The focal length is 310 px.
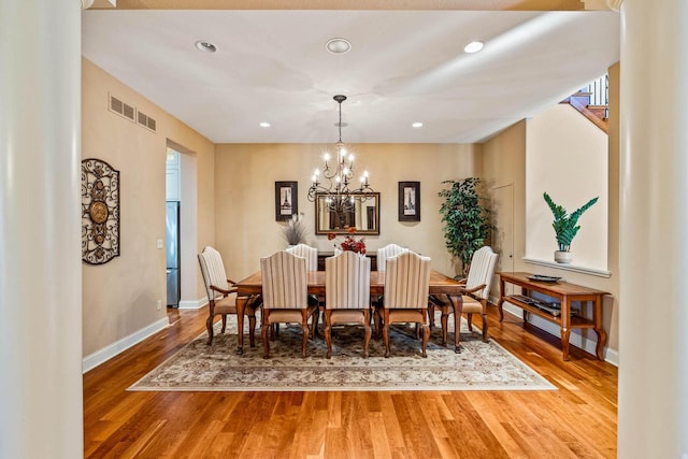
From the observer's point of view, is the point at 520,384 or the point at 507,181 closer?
the point at 520,384

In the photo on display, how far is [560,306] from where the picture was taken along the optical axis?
3229mm

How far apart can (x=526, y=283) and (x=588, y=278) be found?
1.86 feet

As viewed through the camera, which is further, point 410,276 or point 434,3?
point 410,276

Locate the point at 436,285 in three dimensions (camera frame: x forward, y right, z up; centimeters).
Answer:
(310, 93, -56)

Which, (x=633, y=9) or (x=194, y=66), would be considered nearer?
(x=633, y=9)

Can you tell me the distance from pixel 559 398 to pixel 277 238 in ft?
14.8

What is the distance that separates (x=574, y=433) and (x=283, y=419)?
1855 millimetres

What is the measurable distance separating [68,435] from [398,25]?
2830 mm

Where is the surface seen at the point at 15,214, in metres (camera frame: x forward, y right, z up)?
(0.93, -0.98, 0.04)

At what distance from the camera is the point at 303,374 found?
8.91 ft

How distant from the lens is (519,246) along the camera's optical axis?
14.8 feet

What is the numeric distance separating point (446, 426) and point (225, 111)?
13.4 feet

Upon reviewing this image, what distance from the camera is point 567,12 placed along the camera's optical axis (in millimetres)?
2158

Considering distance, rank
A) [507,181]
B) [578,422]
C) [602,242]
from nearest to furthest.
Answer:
[578,422] < [602,242] < [507,181]

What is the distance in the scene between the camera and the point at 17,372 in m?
0.93

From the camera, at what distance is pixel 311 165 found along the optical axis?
18.5 ft

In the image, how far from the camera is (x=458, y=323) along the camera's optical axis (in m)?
3.18

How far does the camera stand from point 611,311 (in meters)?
2.94

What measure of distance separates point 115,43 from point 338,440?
3.38 metres

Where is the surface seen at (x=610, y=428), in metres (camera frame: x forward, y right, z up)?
(1.99, 1.70, -1.27)

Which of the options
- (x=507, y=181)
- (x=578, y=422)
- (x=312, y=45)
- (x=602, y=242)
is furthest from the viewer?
(x=507, y=181)

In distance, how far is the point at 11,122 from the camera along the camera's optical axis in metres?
0.93
